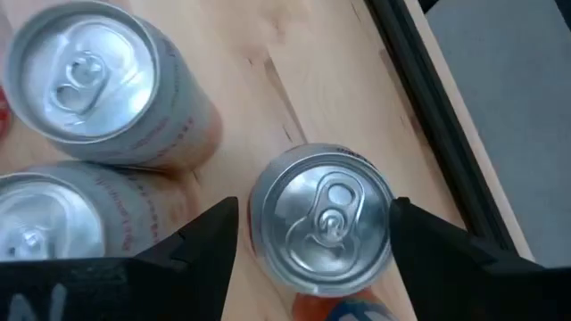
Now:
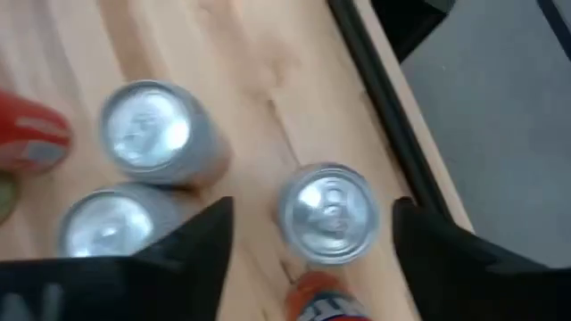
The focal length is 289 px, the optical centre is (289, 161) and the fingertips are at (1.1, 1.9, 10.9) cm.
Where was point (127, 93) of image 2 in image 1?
[55, 23]
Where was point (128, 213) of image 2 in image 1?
[63, 208]
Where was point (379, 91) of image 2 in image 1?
[405, 48]
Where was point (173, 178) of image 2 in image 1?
[134, 156]
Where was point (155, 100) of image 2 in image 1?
[102, 34]
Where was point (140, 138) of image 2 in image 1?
[77, 92]
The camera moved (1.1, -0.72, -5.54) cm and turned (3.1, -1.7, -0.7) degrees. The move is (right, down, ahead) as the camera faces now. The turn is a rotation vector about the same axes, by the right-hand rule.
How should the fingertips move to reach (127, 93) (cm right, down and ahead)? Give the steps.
Same point in image 1: (55, 23)
Lens distortion: small
Corrected for the turn = (55, 23) rotated by (-3.1, 1.7, 0.7) degrees = (76, 42)
Parallax in x = 76 - 127 = -51 px
Pixels from centre = 76 - 289 = -213 px
Depth = (focal length · move right - pixels from centre · move ahead) / parallax = (289 · 1.1 - (-213) · (-5.54)) / (-51) = (317.9 - 1180.02) / (-51) = -862.12 / (-51) = 16.9 cm
Right of the camera ≈ -9.6 cm
Down from the camera ≈ -4.1 cm
Offset = (right, down, depth) - fingertips = (-9.6, -4.1, 16.9) - (1.1, 1.9, 10.9) = (-10.7, -6.0, 6.0) cm
Between the fingers? no
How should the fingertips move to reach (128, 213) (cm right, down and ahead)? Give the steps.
Same point in image 1: (63, 208)
Lens distortion: small
Corrected for the turn = (63, 208) rotated by (-3.1, 1.7, 0.7) degrees = (74, 220)
Parallax in x = 74 - 128 = -54 px
Pixels from centre = 74 - 289 = -215 px
Depth = (focal length · move right - pixels from centre · move ahead) / parallax = (289 · 1.1 - (-215) · (-5.54)) / (-54) = (317.9 - 1191.1) / (-54) = -873.2 / (-54) = 16.2 cm
Right of the camera = (x - centre x) · depth / focal length = (128 - 289) · 16.2 / 289 = -9.0 cm
Down from the camera = (y - centre y) · depth / focal length = (213 - 161) · 16.2 / 289 = 2.9 cm
Offset = (right, down, depth) - fingertips = (-9.0, 2.9, 16.2) - (1.1, 1.9, 10.9) = (-10.1, 1.0, 5.3) cm
Between the fingers? no
